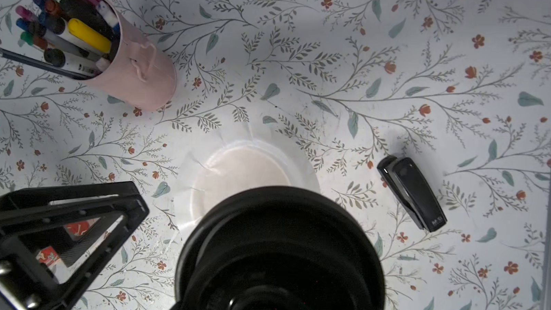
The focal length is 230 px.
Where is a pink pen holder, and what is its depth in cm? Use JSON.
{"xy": [140, 78], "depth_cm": 29.5}
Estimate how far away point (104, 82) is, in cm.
26.5
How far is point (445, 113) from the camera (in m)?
0.329
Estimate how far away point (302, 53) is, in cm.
35.0
